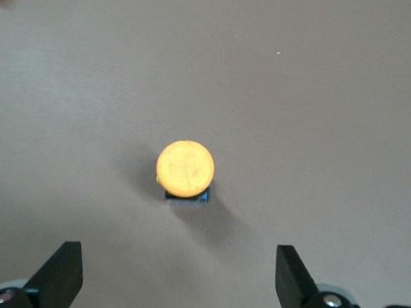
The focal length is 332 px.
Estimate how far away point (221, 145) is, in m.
0.302
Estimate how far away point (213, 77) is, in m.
0.326
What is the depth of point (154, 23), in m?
0.346
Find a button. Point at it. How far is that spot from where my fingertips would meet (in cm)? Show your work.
Where the fingertips would meet: at (179, 263), depth ~ 16.4 cm
Button: at (185, 168), depth ~ 21.4 cm
Forward = object depth - fingertip depth = 21.4 - 16.4 = 5.0 cm
Right of the fingertips ~ 0.1 cm
Down from the fingertips ~ -4.3 cm
Total distance = sqrt(forward**2 + right**2 + down**2) = sqrt(5.0**2 + 0.1**2 + (-4.3)**2) = 6.6 cm
